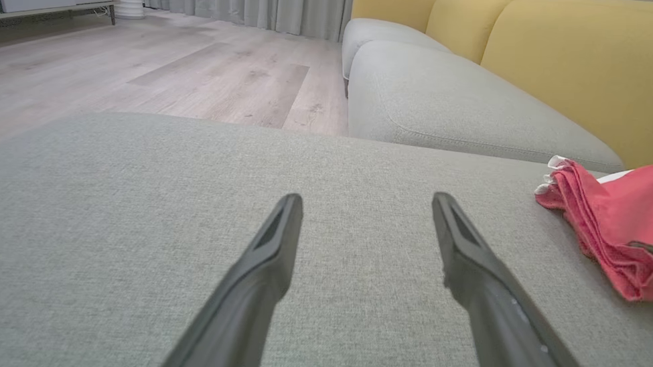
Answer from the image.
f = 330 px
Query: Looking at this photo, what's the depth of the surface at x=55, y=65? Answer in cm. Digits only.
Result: 158.9
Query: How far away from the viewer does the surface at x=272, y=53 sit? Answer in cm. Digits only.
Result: 247.9
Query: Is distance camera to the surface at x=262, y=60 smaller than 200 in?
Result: Yes
